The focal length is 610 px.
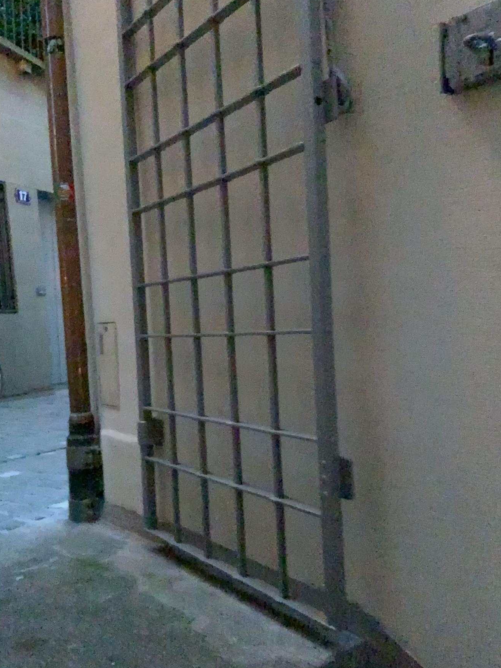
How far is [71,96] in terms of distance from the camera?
225cm

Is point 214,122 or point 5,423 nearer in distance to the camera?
point 214,122

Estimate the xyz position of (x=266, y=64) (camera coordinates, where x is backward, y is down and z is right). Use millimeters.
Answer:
(-1400, -613, 37)

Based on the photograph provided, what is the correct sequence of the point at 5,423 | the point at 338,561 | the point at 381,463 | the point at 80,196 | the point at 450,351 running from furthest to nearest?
1. the point at 5,423
2. the point at 80,196
3. the point at 338,561
4. the point at 381,463
5. the point at 450,351

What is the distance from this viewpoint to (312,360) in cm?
125

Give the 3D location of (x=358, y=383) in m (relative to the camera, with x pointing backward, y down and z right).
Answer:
(-1.23, 0.10, 0.22)

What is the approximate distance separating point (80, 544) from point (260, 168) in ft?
4.15

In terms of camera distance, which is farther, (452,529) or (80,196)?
(80,196)

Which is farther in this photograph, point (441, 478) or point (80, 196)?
point (80, 196)

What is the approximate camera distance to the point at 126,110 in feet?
6.10

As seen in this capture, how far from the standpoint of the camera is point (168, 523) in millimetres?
1866

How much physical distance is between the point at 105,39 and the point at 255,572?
1.70 metres

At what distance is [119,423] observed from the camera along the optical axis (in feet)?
6.66

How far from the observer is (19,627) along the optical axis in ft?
4.50

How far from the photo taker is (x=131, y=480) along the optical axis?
6.56 ft

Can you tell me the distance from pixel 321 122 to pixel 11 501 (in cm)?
198

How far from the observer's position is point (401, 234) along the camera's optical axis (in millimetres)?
1137

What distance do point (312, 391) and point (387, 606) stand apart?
17.7 inches

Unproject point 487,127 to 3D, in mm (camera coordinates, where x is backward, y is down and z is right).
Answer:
(-990, -332, 382)

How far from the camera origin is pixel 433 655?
114 centimetres

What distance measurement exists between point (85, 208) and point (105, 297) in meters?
0.38

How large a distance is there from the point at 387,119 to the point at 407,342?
1.37 ft

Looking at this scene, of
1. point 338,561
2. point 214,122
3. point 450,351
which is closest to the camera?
point 450,351
